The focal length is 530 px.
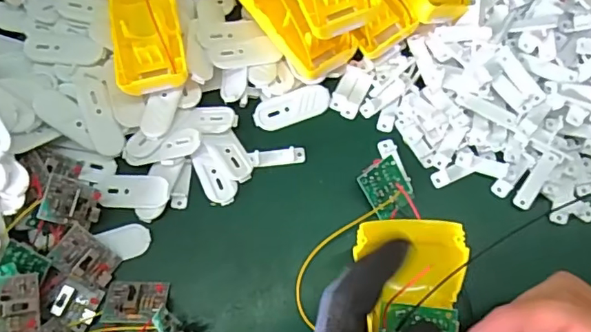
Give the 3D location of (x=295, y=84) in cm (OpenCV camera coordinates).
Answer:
(0.0, -5.2, 33.8)

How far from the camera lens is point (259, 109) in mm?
334

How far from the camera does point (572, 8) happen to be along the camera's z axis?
31.7 cm

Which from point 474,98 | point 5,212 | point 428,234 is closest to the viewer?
point 428,234

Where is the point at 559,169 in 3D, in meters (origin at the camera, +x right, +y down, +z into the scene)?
(0.158, 0.002, 0.315)

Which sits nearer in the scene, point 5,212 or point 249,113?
point 5,212

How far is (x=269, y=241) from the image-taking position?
0.32m

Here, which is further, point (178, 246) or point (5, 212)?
point (178, 246)

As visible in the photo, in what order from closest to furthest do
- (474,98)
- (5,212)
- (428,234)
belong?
(428,234) < (5,212) < (474,98)

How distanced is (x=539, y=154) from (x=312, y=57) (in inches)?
5.90

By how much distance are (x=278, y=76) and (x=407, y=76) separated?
0.269ft

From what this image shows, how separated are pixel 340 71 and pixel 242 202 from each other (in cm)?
10.5

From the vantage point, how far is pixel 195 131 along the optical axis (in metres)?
0.32

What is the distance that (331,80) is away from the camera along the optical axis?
342 millimetres

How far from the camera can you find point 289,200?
0.33 metres

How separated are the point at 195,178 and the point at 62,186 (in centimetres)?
7.6

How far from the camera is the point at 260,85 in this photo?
1.100 feet

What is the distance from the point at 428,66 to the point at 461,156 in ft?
0.20

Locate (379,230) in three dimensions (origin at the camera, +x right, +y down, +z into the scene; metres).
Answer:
(0.039, 0.030, 0.245)

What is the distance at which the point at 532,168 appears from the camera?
1.042 ft

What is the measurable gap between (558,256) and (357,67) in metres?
0.17

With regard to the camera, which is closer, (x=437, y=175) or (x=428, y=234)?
(x=428, y=234)

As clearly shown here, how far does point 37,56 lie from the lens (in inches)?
12.86
